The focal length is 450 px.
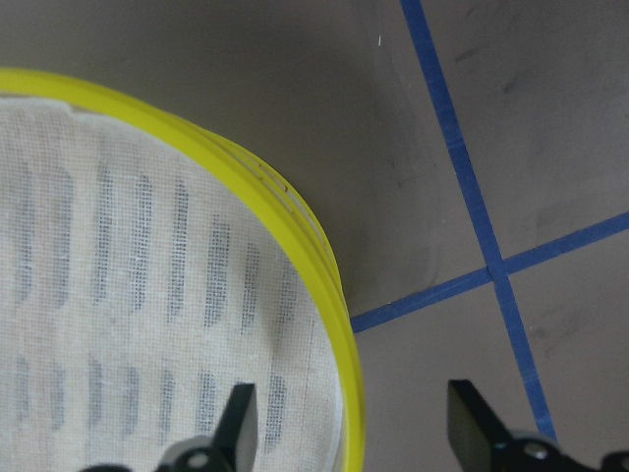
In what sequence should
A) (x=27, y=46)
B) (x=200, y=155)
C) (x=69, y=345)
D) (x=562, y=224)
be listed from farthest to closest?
(x=562, y=224)
(x=27, y=46)
(x=69, y=345)
(x=200, y=155)

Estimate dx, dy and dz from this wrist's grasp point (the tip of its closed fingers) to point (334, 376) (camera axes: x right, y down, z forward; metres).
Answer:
(-0.005, -0.007, 0.010)

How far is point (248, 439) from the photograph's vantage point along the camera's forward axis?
0.132 meters

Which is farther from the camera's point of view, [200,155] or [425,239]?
[425,239]

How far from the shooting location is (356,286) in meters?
0.263

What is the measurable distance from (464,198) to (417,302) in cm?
6.6

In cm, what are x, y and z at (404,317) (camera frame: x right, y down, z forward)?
(4.9, 4.9, 26.7)

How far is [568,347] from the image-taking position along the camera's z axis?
0.903 feet

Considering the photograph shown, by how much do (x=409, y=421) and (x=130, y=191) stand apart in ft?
0.707

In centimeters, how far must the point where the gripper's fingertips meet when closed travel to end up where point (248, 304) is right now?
5.1

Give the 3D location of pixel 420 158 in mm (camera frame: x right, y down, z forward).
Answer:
(55, -41, 251)

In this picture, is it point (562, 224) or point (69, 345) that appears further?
point (562, 224)

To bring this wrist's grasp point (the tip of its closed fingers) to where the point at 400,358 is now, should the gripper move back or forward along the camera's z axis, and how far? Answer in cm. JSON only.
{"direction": "forward", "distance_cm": 11.2}

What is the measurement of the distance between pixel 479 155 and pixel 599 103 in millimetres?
72

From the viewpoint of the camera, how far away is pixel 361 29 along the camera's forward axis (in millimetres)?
237

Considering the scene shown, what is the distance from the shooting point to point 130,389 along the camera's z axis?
0.173 meters

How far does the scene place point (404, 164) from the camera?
0.824ft

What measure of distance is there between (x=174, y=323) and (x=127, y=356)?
0.023 metres

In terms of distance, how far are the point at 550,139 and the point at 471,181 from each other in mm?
50

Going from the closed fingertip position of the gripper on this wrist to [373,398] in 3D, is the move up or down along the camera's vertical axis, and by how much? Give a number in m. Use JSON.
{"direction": "down", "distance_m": 0.041}

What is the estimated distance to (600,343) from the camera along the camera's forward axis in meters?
0.276

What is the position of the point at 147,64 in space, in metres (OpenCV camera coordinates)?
(-0.090, -0.088, 0.236)

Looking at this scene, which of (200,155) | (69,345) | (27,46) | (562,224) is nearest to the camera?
(200,155)

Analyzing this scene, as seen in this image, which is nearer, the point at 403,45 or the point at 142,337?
the point at 142,337

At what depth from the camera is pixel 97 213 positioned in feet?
0.524

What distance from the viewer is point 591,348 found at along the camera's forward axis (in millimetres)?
276

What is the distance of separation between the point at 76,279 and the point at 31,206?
30 millimetres
